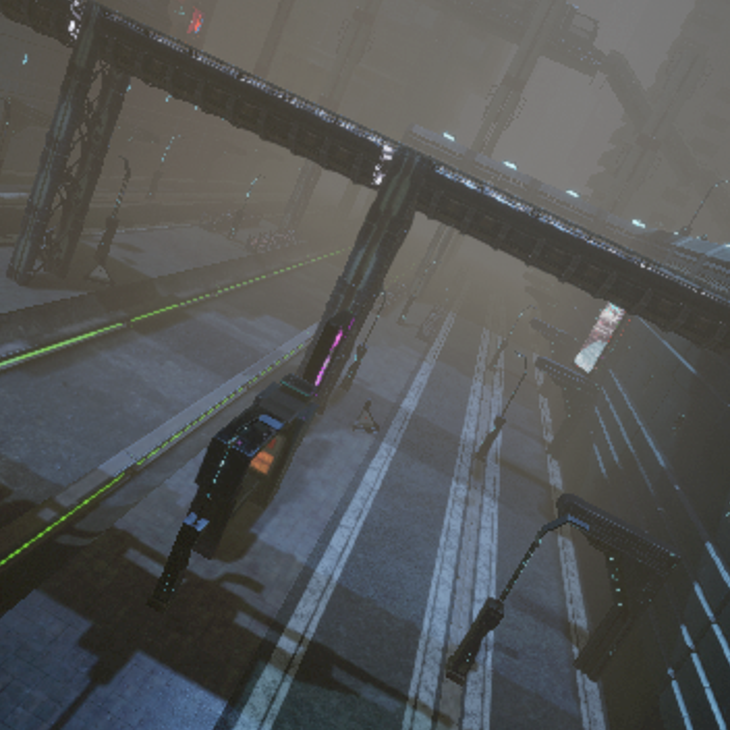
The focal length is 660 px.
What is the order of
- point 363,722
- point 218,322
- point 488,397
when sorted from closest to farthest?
point 363,722 < point 218,322 < point 488,397

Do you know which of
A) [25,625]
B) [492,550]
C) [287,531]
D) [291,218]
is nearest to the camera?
[25,625]

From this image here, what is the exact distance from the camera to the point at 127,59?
81.5 ft

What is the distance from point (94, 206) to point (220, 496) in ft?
110

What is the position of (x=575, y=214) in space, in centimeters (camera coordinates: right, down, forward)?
(1753, -1271, 5518)

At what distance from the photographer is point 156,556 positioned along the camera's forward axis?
58.1ft

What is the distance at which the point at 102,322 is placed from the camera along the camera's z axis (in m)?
29.6

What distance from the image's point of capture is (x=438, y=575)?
22.7m

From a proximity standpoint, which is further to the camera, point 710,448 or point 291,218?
point 291,218

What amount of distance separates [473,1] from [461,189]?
2026 inches

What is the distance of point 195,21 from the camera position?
2471 inches

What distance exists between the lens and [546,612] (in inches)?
929

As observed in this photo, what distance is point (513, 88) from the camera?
63.4 m

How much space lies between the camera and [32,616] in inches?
571

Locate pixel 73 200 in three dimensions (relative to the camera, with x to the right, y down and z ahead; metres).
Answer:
(-12.85, -7.31, 28.54)

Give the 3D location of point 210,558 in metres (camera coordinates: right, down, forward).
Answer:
(-4.27, 5.26, 18.48)

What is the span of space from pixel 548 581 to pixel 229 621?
13558 mm

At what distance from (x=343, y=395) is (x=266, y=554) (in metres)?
14.2

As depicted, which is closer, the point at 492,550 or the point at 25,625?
the point at 25,625

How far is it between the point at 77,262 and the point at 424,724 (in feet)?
89.8

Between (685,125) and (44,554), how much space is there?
77.5 metres

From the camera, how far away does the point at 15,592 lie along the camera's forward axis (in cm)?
1581

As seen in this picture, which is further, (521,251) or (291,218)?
(291,218)
